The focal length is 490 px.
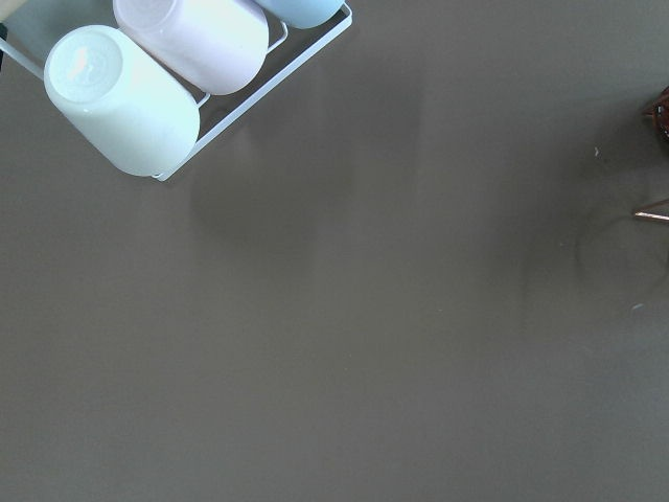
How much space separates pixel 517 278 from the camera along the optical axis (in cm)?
41.7

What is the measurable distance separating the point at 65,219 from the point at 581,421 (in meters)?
0.48

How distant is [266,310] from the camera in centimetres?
42.3

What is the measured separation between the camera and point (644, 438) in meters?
0.40

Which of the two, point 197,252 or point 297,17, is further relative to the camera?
point 197,252

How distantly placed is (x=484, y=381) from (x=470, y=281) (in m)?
0.08

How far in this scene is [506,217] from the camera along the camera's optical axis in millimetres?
422

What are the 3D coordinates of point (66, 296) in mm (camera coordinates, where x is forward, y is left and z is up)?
(431, 238, -38)

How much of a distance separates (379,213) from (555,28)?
0.754 ft

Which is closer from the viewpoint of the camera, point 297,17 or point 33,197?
point 297,17

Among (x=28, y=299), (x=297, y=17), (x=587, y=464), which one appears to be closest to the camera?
(x=297, y=17)

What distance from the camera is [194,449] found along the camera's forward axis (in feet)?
1.36

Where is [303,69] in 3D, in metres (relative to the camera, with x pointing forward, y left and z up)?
(0.440, 0.028, 0.167)

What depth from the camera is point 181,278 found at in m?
0.43

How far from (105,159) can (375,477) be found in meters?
0.37

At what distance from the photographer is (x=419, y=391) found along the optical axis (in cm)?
41.2

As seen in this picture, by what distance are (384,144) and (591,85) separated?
0.624 feet

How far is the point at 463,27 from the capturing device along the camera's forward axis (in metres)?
0.44

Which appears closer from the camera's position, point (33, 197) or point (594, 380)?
point (594, 380)

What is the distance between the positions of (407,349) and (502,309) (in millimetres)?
88

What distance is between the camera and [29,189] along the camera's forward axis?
440 mm

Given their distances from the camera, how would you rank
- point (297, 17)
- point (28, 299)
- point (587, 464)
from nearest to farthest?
1. point (297, 17)
2. point (587, 464)
3. point (28, 299)

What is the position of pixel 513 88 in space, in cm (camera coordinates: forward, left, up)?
(43.1, -15.9, 14.7)
